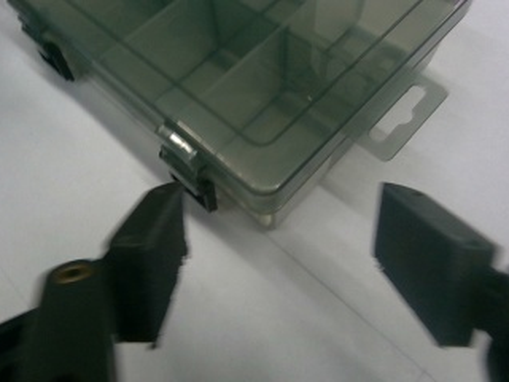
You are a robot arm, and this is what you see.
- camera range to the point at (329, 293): 14.1 cm
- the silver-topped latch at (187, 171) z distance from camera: 13.3 cm
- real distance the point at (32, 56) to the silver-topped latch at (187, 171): 15.4 cm
